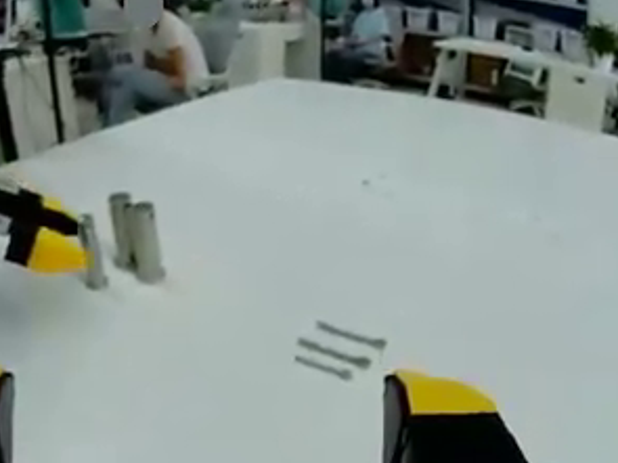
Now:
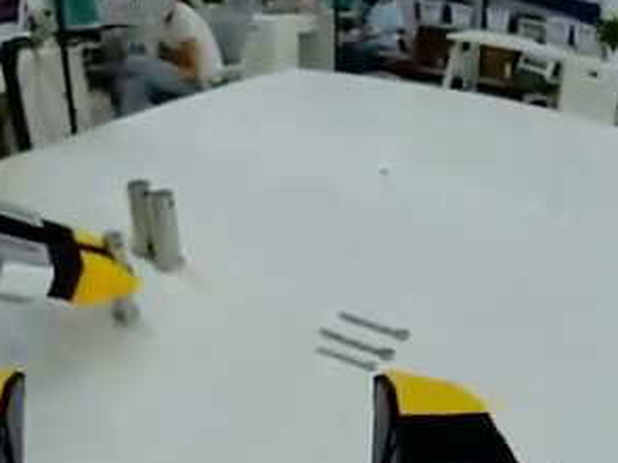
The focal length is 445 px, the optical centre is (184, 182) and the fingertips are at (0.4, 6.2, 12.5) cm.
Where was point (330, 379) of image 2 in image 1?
[310, 388]
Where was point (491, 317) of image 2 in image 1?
[470, 325]
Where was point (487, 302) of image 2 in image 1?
[466, 311]
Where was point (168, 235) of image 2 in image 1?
[149, 247]
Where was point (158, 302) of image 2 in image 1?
[139, 309]
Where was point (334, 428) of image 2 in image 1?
[311, 435]
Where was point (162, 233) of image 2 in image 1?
[143, 245]
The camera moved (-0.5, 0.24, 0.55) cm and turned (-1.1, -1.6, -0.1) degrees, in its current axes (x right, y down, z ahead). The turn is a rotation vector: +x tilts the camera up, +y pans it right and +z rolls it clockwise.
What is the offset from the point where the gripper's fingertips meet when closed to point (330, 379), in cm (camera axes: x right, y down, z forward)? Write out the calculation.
Match in image 1: (310, 388)
Lens distortion: too large to triangulate
Depth ≈ 23.5 cm
Right of the camera ≈ 8.7 cm
Down from the camera ≈ 11.7 cm
From the fingertips = (right, down, depth) − fingertips = (8.7, 11.7, 23.5) − (0.4, 6.2, 12.5) = (8.3, 5.5, 11.0) cm
If I closed now, would that point be between the fingertips? no
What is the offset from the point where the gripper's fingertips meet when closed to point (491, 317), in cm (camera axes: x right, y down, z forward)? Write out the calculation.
Match in image 1: (470, 325)
Lens distortion: too large to triangulate
Depth ≈ 25.5 cm
Right of the camera ≈ 22.2 cm
Down from the camera ≈ 9.8 cm
From the fingertips = (right, down, depth) − fingertips = (22.2, 9.8, 25.5) − (0.4, 6.2, 12.5) = (21.8, 3.6, 13.0) cm
If I closed now, would that point be between the fingertips? no
